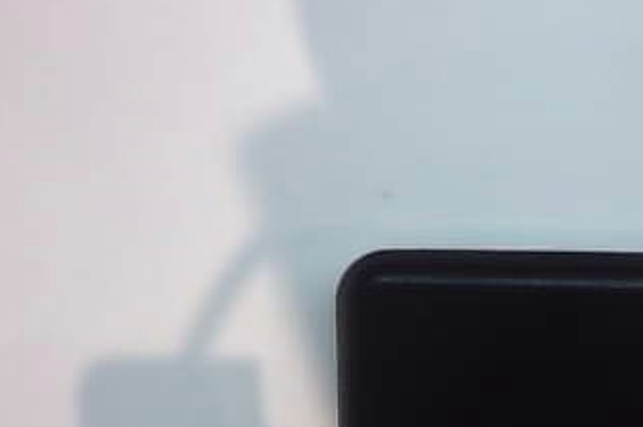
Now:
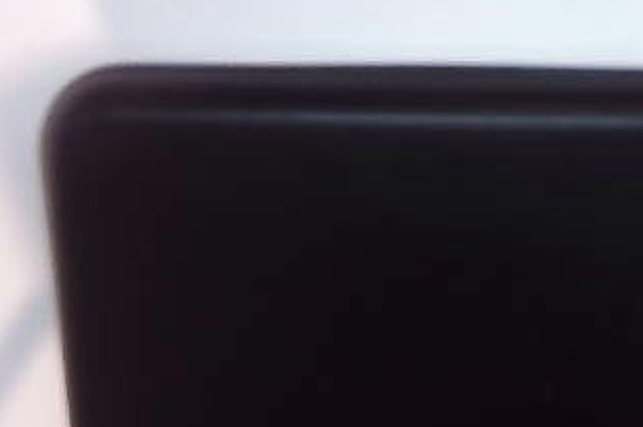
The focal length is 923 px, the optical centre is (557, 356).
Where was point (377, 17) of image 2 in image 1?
[517, 213]
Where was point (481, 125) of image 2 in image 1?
[587, 287]
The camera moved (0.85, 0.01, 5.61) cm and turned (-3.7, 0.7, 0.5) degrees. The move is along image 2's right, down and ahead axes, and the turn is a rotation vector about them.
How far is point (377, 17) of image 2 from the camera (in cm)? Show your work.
Same point in image 1: (517, 213)
Lens distortion: small
Without the rotation = (517, 213) rotated by (3.7, -0.7, -0.5) degrees = (504, 152)
Disparity in y = 152 - 17 = 135 px
Pixels from centre = 152 - 356 = -204 px
Depth = (focal length * move down - pixels from centre * move ahead) / disparity = (923 * 0.01 - (-204) * 5.61) / 135 = (9.23 - (-1144.44)) / 135 = 1153.67 / 135 = 8.5 cm
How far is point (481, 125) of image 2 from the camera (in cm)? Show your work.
Same point in image 1: (587, 287)
Lens distortion: small
Without the rotation = (587, 287) rotated by (3.7, -0.7, -0.5) degrees = (575, 227)
Disparity in y = 227 - 125 = 102 px
Pixels from centre = 227 - 356 = -129 px
Depth = (focal length * move down - pixels from centre * move ahead) / disparity = (923 * 0.01 - (-129) * 5.61) / 102 = (9.23 - (-723.69)) / 102 = 732.92 / 102 = 7.2 cm
